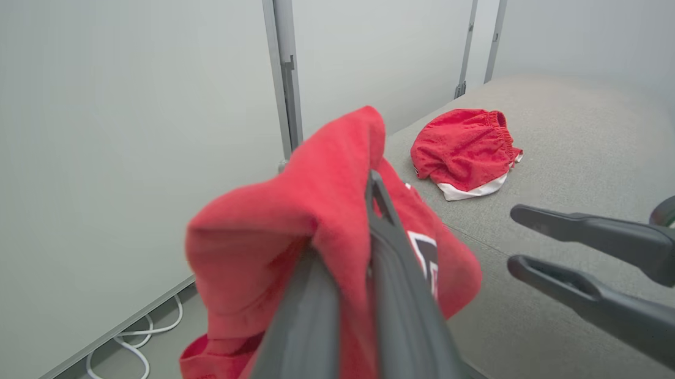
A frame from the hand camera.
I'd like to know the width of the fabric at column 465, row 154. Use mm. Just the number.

159

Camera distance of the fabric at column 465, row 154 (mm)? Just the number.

472

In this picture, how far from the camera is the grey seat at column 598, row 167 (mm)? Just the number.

505

